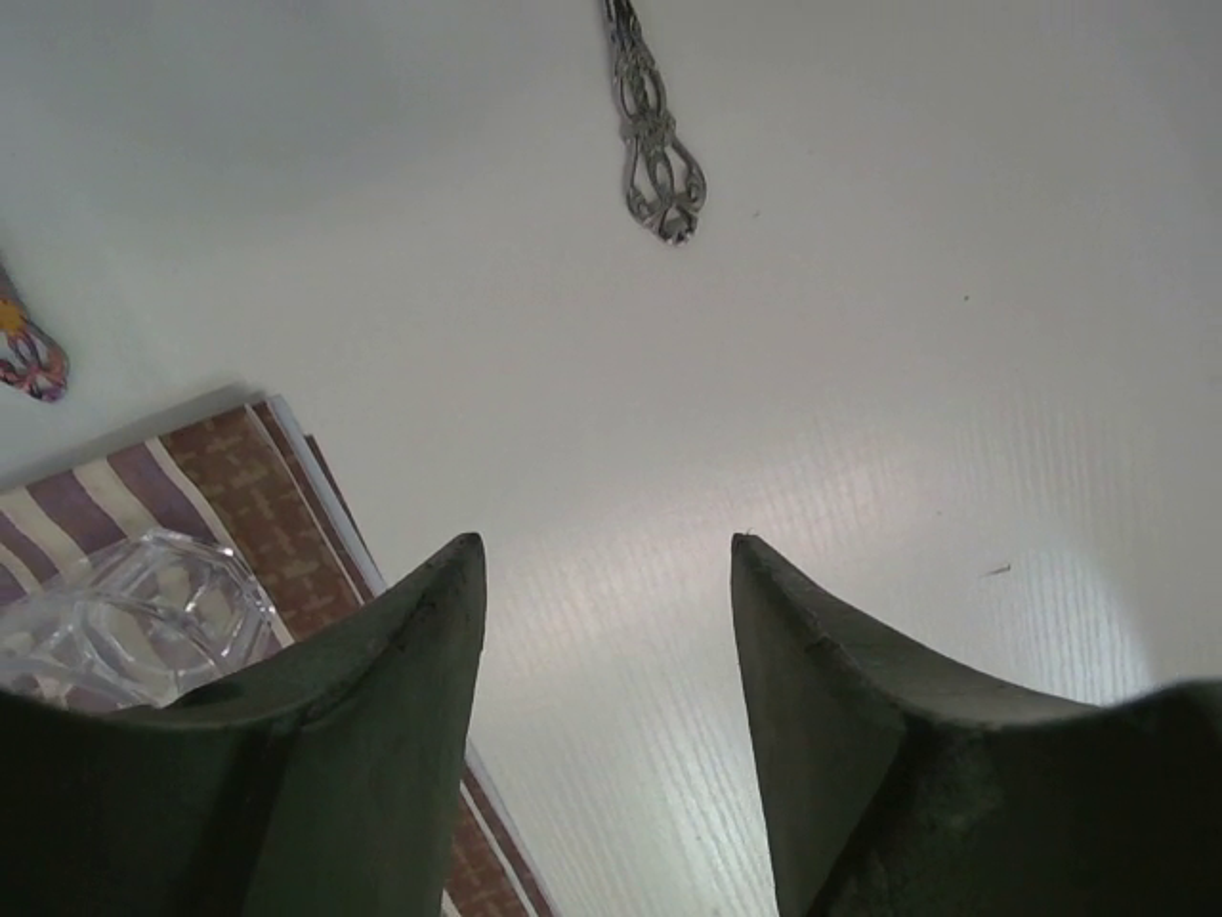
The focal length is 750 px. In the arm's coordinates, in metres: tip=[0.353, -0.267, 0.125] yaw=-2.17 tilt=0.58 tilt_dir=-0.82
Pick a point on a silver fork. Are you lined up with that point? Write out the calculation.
Silver fork: at (663, 176)
Spot straight below the gripper: (562, 418)
Offset right in the picture ≈ 0.034 m
Offset up in the picture ≈ 0.076 m
Picture right, in the arm's axes = (cos(yaw), sin(yaw)) = (cos(-2.17), sin(-2.17)) = (-0.564, -0.826)
Picture up, in the arm's axes = (-sin(yaw), cos(yaw)) = (0.826, -0.564)
Move = offset right * picture right + offset up * picture up = 0.034 * (-0.564, -0.826) + 0.076 * (0.826, -0.564) = (0.044, -0.071) m
New position = tip + move = (0.353, -0.267) + (0.044, -0.071) = (0.397, -0.338) m
Distance to move = sqrt(0.044^2 + (-0.071)^2) = 0.084 m
Lined up (within 0.02 m)? 0.084 >= 0.02, so no
